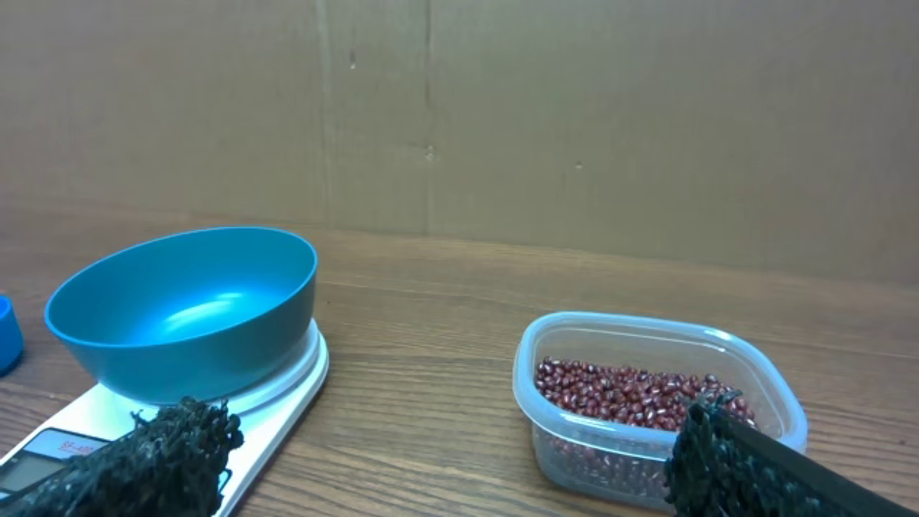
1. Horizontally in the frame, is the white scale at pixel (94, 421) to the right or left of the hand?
Left.
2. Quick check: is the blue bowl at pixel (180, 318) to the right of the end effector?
No.
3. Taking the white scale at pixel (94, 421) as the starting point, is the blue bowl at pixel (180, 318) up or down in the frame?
Up.
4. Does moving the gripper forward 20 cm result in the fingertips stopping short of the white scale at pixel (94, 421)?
No.
